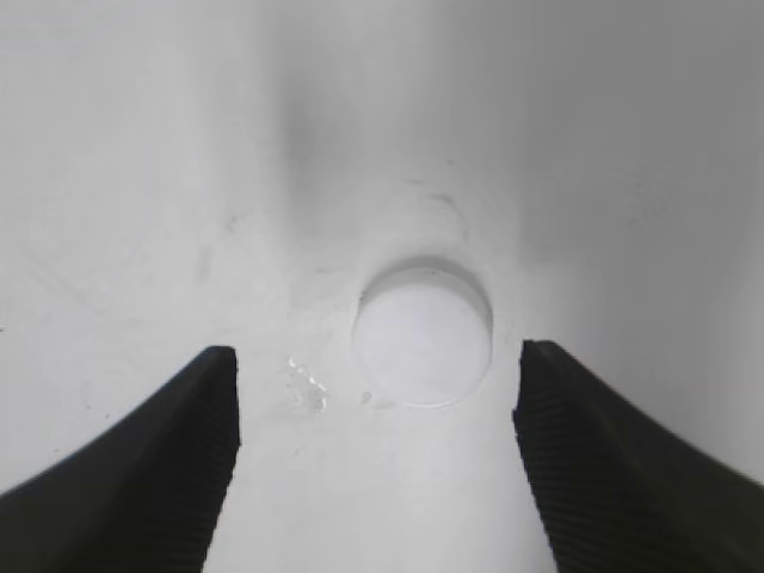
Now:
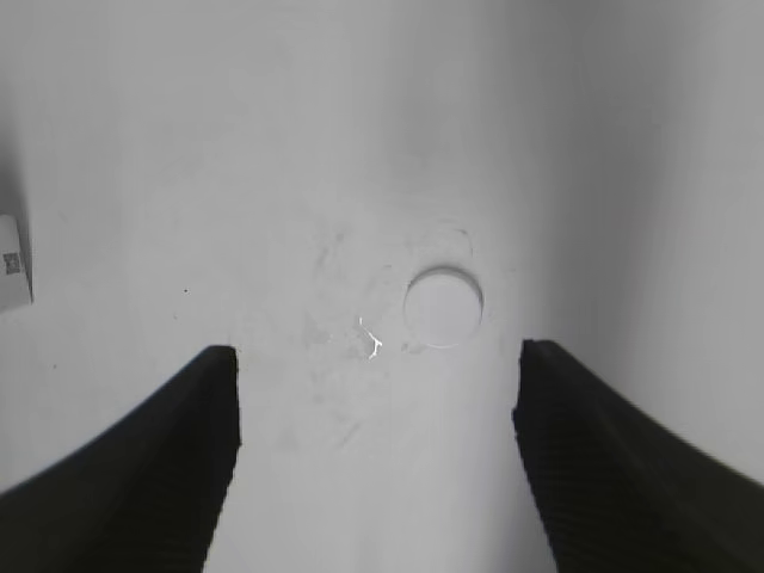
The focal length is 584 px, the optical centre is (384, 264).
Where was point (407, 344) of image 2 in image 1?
[371, 394]
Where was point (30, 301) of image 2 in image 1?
out of view
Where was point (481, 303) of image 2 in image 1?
[489, 324]
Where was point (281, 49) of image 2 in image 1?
out of view
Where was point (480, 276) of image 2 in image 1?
[484, 276]
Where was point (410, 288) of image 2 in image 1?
[363, 305]
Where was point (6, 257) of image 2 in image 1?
out of view
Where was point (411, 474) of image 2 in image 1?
out of view
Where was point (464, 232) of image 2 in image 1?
[449, 199]
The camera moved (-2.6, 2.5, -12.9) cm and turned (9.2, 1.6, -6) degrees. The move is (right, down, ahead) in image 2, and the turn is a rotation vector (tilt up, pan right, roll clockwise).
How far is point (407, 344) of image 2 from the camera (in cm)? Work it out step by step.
Same point in image 1: (371, 394)
Lens distortion: small
With the camera's turn undone = (371, 394) rotated by (-9.2, -1.6, 6) degrees = (334, 494)
Parallax in y = 494 - 344 = 150 px
Pixels from centre = 494 - 264 = 230 px
Depth = (focal length * move down - pixels from centre * move ahead) / parallax = (584 * 2.5 - 230 * (-12.9)) / 150 = (1460 - (-2967)) / 150 = 4427 / 150 = 29.5 cm
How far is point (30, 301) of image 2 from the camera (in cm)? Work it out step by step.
Same point in image 1: out of view, so can't triangulate
Estimated depth ≈ 33.2 cm
